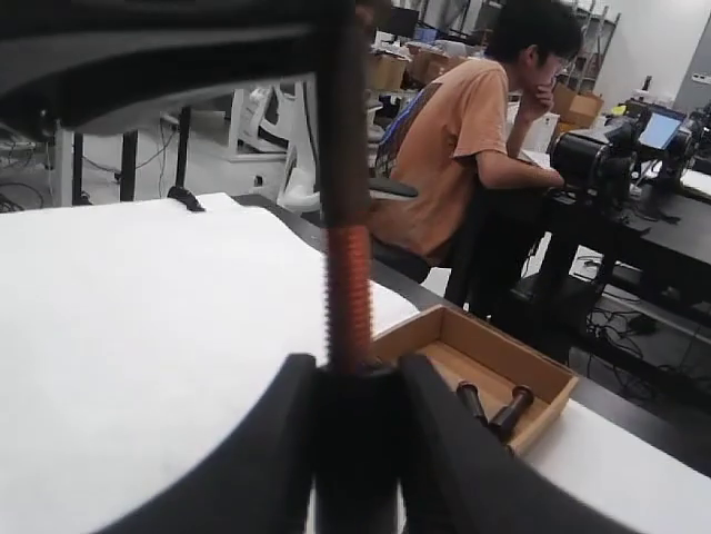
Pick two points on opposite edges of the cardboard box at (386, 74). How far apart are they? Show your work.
Real size: about 20.8 cm
Endpoints: (384, 90), (389, 55)
Apparent size = sqrt((389 - 384)^2 + (90 - 55)^2) = 35 px
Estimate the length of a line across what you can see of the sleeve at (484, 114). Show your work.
Real size: about 12.2 cm
Endpoints: (460, 114), (505, 115)
Apparent size = sqrt((505 - 460)^2 + (115 - 114)^2) = 45 px
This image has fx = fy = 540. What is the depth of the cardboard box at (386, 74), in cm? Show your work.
Depth = focal length * real size / apparent size = 540 * 20.8 / 35 = 320.9 cm
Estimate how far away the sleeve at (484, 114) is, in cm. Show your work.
Depth = focal length * real size / apparent size = 540 * 12.2 / 45 = 146.4 cm
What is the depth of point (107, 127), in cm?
12.8
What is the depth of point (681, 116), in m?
1.540
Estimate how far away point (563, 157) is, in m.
1.064
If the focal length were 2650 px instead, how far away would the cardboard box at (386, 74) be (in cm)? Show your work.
Depth = focal length * real size / apparent size = 2650 * 20.8 / 35 = 1574.9 cm
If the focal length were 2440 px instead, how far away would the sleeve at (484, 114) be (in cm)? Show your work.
Depth = focal length * real size / apparent size = 2440 * 12.2 / 45 = 661.5 cm
